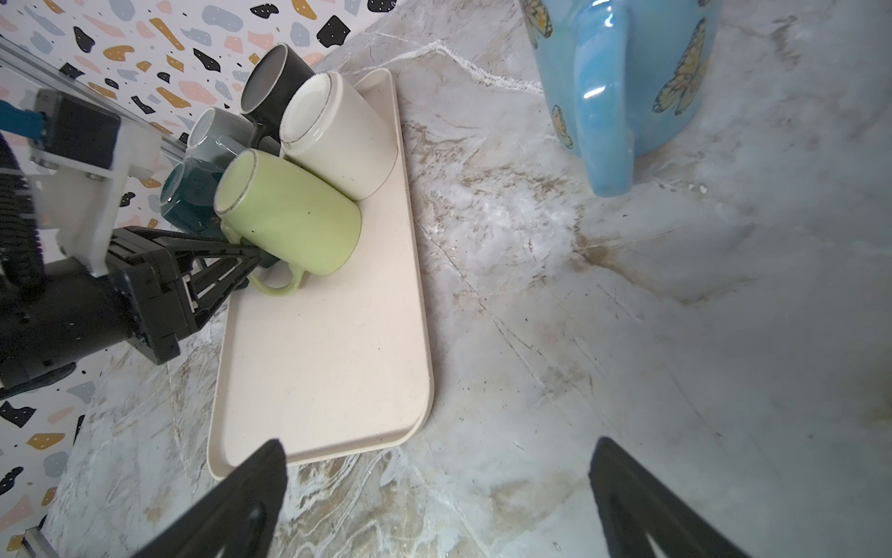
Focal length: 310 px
> Would `dist(the blue butterfly mug near [620, 53]) < dist(the green mug near [277, 206])` evaluate to true, with dist measured from the camera?
yes
> If you walked around to the far side and faced the camera, would the blue butterfly mug near [620, 53] be on your right or left relative to the green mug near [277, 206]?
left
> Suppose the planner mirrors the frame horizontally. Which side, right or left, holds the blue butterfly mug near [620, 53]?
left
> Suppose the planner mirrors the frame horizontally. Which side, left or right, holds the green mug near [277, 206]?
right
> Would a small leftward shift of the gripper, as seen by the wrist camera, take it away from or toward the white mug near [339, 140]?
toward
> Scanning the photo from top to bottom, do you reach the black mug near [280, 74] after the green mug near [277, 206]?
no
